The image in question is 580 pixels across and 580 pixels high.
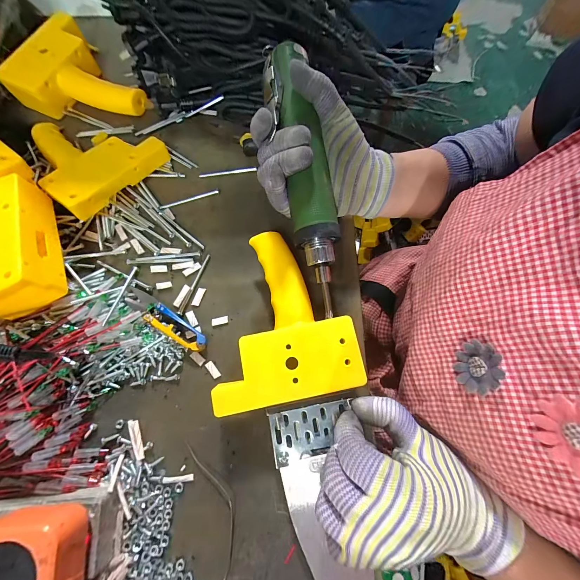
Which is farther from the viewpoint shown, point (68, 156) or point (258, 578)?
point (68, 156)

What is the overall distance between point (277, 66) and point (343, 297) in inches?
8.60

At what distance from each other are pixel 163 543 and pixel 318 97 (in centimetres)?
39.4

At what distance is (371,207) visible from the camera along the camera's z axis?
0.26m

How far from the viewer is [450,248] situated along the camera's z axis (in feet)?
0.72

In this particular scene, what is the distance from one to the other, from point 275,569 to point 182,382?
6.71 inches

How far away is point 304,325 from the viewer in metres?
0.23

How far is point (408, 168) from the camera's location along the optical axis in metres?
0.26

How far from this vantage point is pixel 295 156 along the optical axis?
0.708 feet

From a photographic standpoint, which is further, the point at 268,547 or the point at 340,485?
the point at 268,547

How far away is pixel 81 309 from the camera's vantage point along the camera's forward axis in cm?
26.0

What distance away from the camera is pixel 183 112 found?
0.35 m

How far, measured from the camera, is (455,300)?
0.21 metres

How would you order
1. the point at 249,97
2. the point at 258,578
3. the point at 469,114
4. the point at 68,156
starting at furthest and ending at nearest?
1. the point at 469,114
2. the point at 249,97
3. the point at 68,156
4. the point at 258,578

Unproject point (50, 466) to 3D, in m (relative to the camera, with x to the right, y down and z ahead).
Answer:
(-0.197, 0.144, 0.220)

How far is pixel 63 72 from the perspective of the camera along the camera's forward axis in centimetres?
32.7

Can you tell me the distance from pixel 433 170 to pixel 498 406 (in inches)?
8.78

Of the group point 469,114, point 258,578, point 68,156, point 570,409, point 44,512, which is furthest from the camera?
point 469,114

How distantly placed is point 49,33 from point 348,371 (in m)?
0.53

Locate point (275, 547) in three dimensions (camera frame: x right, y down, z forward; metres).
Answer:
(-0.012, 0.211, 0.221)

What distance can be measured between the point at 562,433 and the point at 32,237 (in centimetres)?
41.3

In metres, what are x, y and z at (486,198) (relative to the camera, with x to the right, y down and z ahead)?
(0.158, -0.073, 0.217)

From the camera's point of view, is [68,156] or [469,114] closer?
[68,156]
